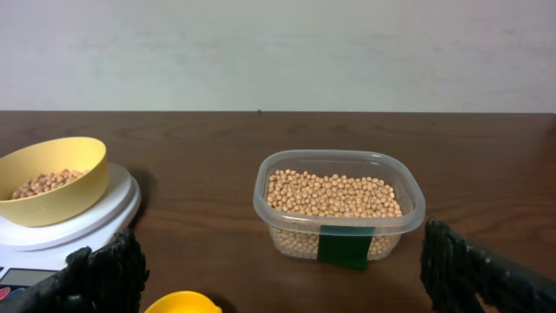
### What's the distance to the spot at pixel (539, 116) from the camera position? Use cm.
58 cm

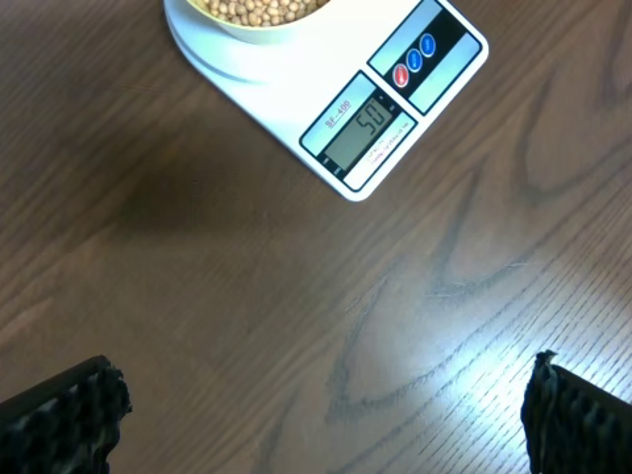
### What's the distance to the spot at pixel (387, 437) from the camera position? Use cm.
30 cm

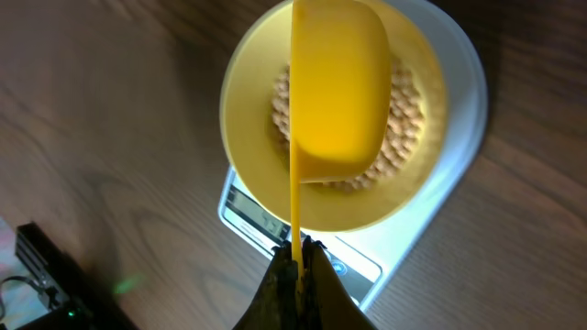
### What's the distance to the spot at pixel (253, 183) from the camera position? Use cm.
18 cm

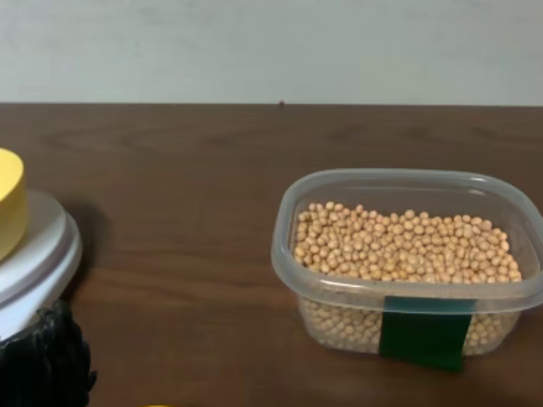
### What's the distance to the spot at pixel (275, 379) from the camera position? Use cm.
28 cm

